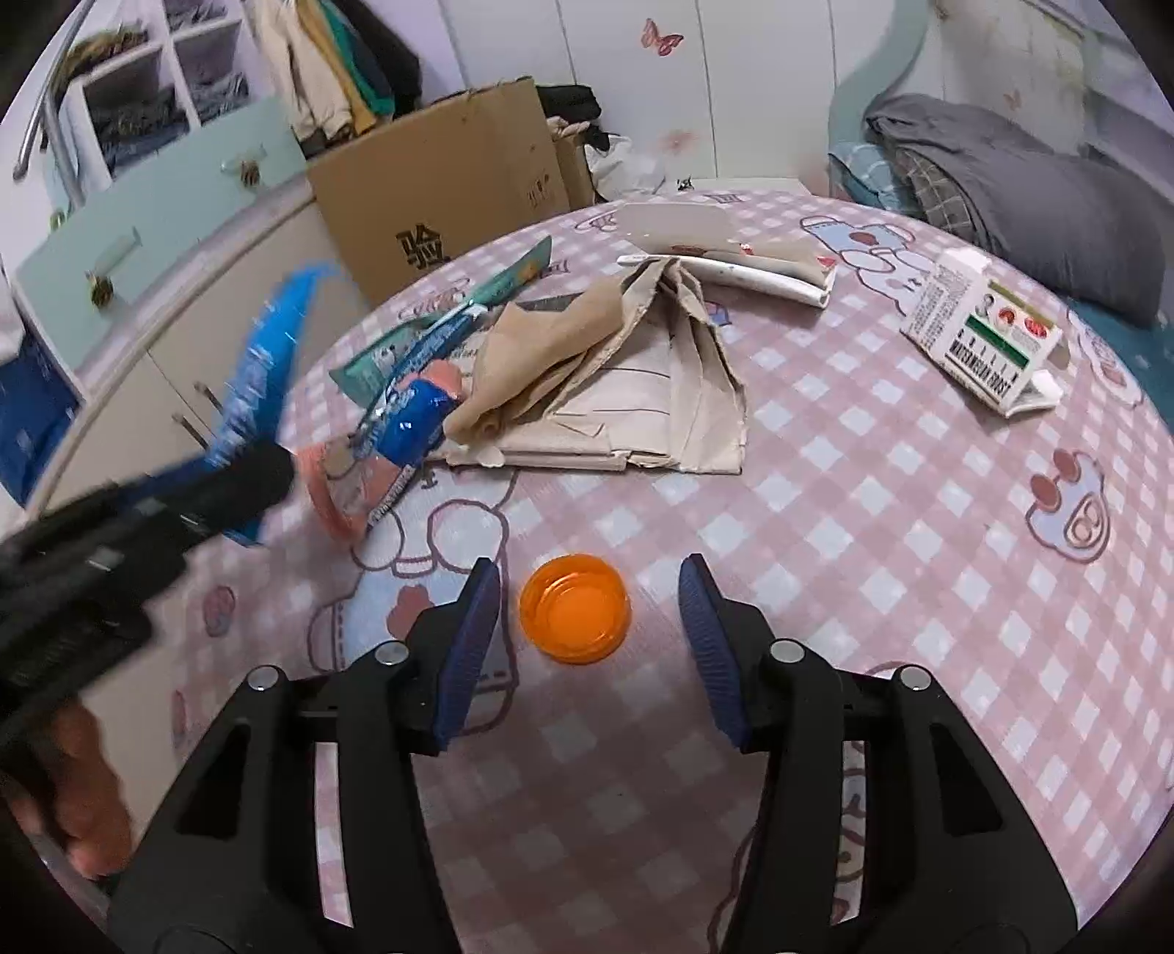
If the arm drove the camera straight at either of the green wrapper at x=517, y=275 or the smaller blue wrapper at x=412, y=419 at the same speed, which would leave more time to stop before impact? the green wrapper
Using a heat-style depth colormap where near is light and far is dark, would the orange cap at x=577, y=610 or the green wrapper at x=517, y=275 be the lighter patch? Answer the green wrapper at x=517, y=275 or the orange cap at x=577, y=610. the orange cap
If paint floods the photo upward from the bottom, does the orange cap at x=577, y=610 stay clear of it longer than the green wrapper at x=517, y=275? no
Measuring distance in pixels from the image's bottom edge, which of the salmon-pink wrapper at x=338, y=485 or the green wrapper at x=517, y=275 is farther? the green wrapper
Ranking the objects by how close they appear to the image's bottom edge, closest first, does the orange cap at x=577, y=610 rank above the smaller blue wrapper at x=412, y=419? yes
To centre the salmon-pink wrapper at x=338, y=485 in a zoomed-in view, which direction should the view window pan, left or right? left
